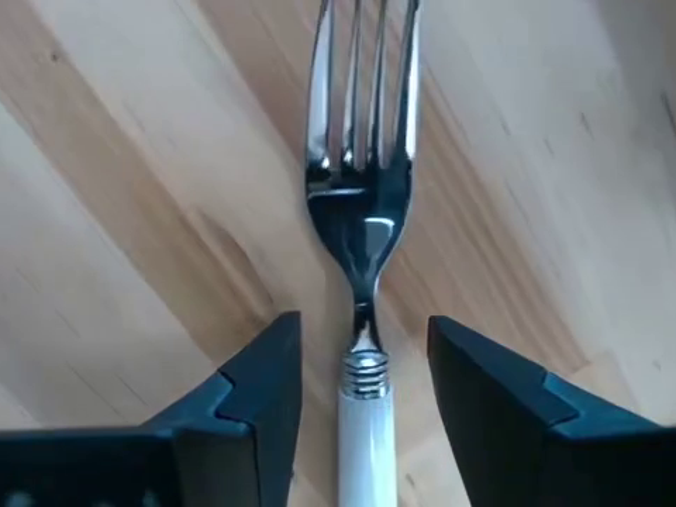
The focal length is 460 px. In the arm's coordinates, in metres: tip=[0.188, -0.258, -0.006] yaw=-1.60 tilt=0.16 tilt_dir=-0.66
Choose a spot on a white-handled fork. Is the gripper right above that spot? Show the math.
White-handled fork: pixel (359, 211)
Going straight down, the gripper lands at: (377, 330)
Error right in the picture: about -0.005 m
Error up in the picture: about 0.029 m
Picture right, in the arm's axes = (cos(yaw), sin(yaw)) = (cos(-1.60), sin(-1.60)) = (-0.029, -1.000)
Picture up, in the arm's axes = (-sin(yaw), cos(yaw)) = (1.000, -0.029)
Move = error right * picture right + error up * picture up = -0.005 * (-0.029, -1.000) + 0.029 * (1.000, -0.029) = (0.029, 0.004) m
Target = tip + move = (0.188, -0.258) + (0.029, 0.004) = (0.217, -0.254) m
Length of the move = sqrt(0.029^2 + 0.004^2) = 0.029 m
Lined up (within 0.02 m)? 0.029 >= 0.02, so no
